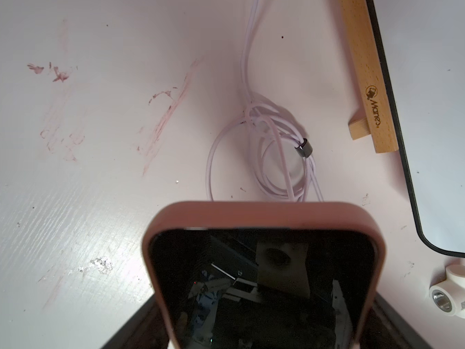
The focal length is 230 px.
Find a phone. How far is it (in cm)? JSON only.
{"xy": [251, 316], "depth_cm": 8.9}
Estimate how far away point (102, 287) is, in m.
0.21
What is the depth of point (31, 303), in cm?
19.3
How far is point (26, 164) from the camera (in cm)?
18.1
